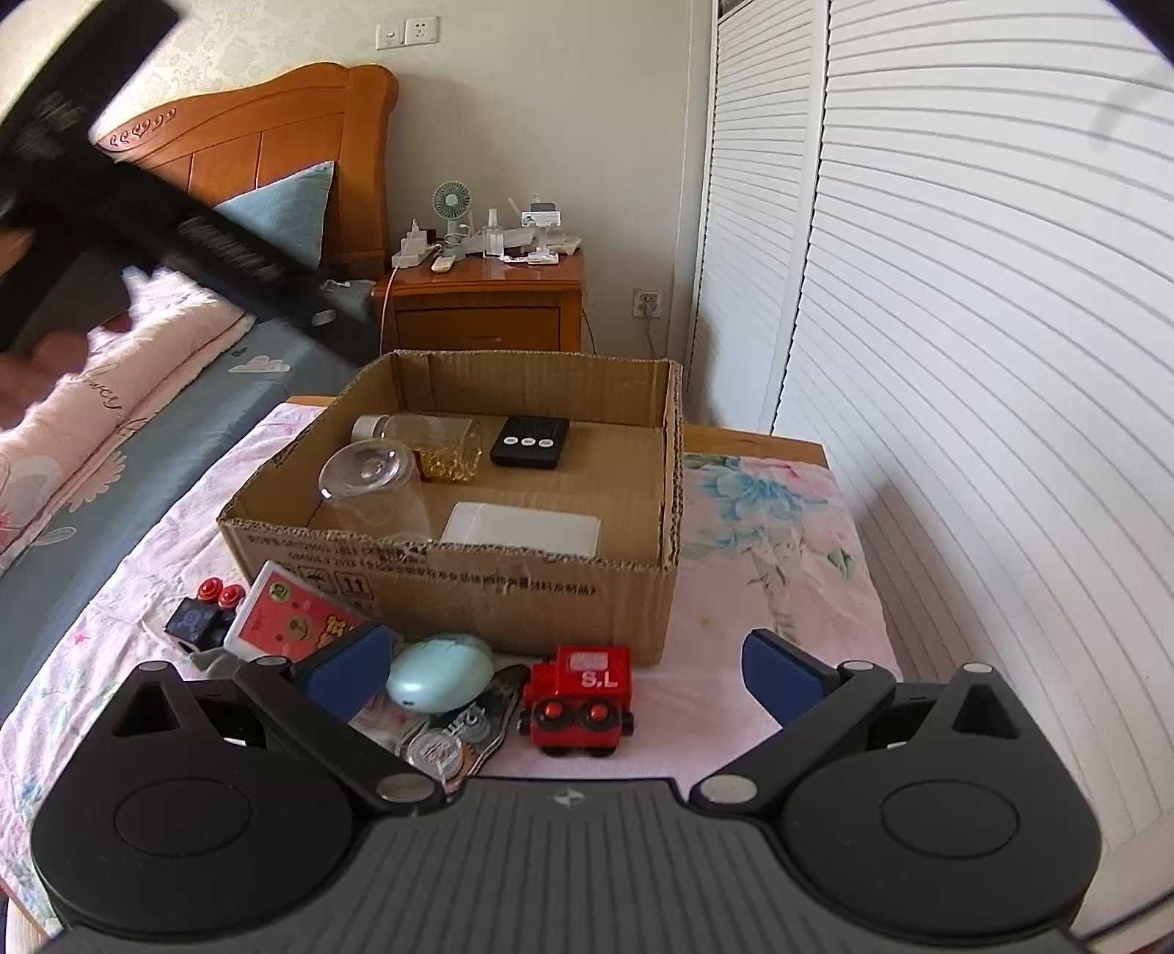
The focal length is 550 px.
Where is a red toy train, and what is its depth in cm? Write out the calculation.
Location: (584, 698)
Edge pixels: (524, 701), (631, 701)
Size in pixels = 631 - 524 = 107 px
Physical size ≈ 5.0 cm
Depth = focal length * physical size / size in pixels = 550 * 5.0 / 107 = 25.7 cm
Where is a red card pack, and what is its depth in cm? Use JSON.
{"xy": [294, 617], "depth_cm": 25.3}
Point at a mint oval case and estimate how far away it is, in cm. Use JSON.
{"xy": [441, 672], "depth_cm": 24.4}
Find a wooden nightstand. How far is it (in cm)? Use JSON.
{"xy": [485, 294], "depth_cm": 111.8}
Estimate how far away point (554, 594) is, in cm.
25.2
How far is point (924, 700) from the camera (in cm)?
7.4
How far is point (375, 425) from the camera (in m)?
0.379
